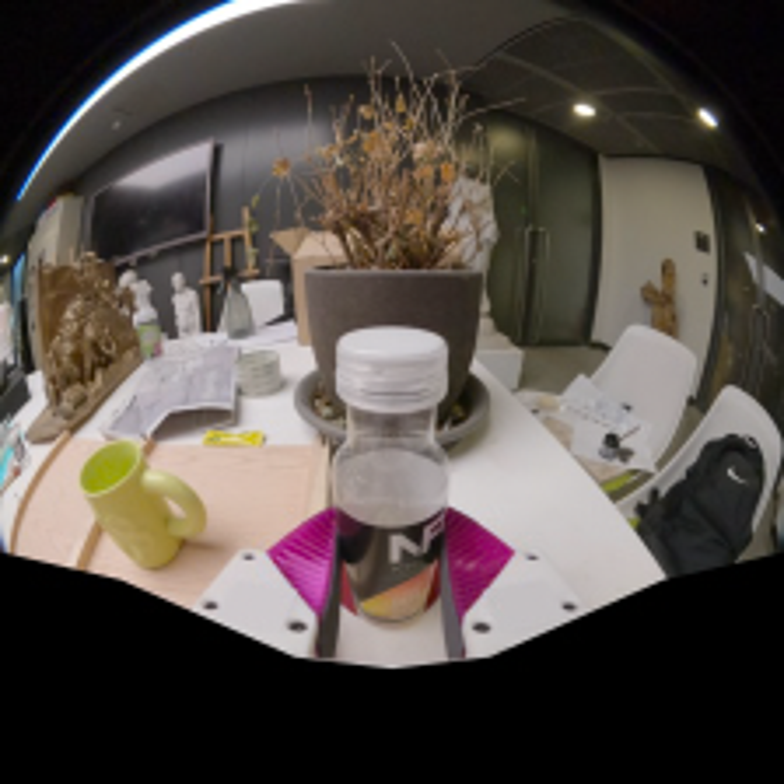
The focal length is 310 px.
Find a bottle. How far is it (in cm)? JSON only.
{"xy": [390, 477], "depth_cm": 10.1}
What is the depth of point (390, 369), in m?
0.087
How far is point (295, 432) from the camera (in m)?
0.390
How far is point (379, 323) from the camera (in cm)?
29.6
